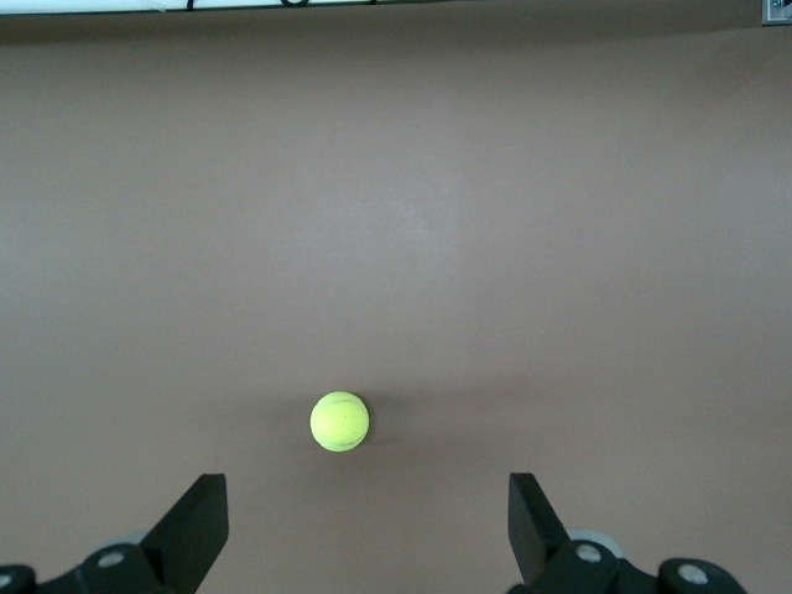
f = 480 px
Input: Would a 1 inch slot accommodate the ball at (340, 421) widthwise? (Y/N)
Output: N
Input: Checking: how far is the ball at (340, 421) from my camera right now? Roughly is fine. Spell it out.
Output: twenty inches
